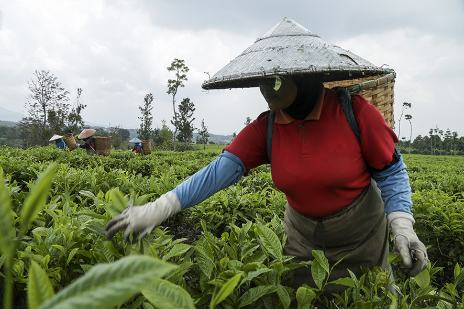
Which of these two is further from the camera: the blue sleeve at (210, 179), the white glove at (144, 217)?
the blue sleeve
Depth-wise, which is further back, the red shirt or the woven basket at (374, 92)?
the woven basket
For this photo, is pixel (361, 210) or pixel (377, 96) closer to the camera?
pixel (361, 210)
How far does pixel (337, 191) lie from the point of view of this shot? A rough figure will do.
104 centimeters
